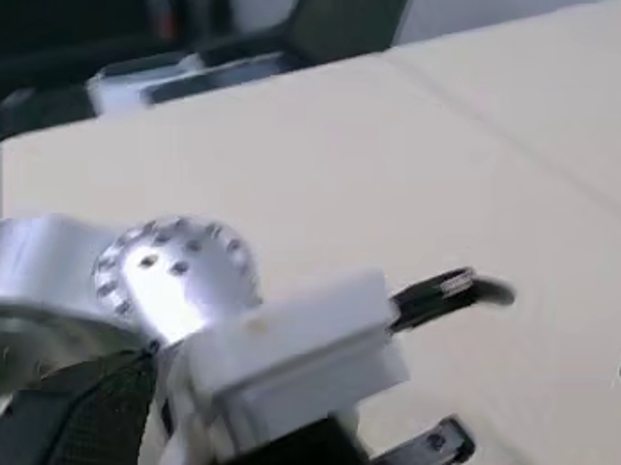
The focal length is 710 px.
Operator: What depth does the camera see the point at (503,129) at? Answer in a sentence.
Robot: The camera is separated from the point at (503,129) by 54.8 cm.
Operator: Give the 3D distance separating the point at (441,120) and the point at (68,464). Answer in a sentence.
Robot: The direct distance between the point at (441,120) and the point at (68,464) works out to 53.1 cm.
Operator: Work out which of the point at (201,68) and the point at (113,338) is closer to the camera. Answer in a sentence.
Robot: Between the point at (201,68) and the point at (113,338), the one that comes first in depth is the point at (113,338).
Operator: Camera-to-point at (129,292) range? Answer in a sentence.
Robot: The point at (129,292) lies at roughly 21.2 cm from the camera.
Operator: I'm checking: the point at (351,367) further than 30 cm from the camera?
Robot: No
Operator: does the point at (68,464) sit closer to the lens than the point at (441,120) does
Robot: Yes
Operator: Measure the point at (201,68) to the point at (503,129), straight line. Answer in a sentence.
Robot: In the real scene, the point at (201,68) and the point at (503,129) are separated by 65.5 cm, point to point.
